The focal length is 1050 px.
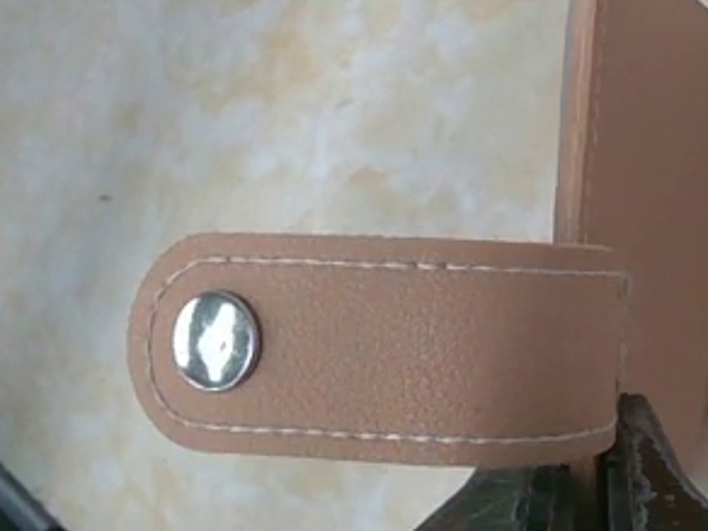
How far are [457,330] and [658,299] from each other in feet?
0.227

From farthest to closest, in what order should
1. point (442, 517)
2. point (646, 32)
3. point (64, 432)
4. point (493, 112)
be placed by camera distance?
point (64, 432) → point (493, 112) → point (646, 32) → point (442, 517)

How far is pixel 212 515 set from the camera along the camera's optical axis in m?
0.396

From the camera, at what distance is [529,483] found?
10.4 centimetres

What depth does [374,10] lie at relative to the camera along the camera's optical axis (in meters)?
0.377

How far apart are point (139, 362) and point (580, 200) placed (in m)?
0.054

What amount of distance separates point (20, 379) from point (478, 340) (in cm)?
46.4

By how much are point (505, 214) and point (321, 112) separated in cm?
10.5

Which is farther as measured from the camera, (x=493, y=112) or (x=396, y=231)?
(x=396, y=231)

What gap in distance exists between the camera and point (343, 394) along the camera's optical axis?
3.93 inches

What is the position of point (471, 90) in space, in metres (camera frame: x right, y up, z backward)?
(0.037, 0.055, -0.331)

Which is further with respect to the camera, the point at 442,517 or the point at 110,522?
the point at 110,522

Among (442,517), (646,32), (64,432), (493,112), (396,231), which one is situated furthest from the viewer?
(64,432)

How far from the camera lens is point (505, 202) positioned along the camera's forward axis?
0.311 meters

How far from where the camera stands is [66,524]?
47.3 centimetres

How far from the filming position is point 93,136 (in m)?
0.522

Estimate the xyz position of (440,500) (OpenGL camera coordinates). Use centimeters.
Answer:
(2.6, -6.9, -31.1)

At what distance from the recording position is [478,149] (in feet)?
1.063

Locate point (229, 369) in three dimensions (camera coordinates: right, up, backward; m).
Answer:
(-0.011, -0.010, -0.102)

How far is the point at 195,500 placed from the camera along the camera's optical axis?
40.6cm

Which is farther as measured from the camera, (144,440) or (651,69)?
(144,440)

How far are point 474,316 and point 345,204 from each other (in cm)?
27.4

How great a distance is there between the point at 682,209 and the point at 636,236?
19 millimetres
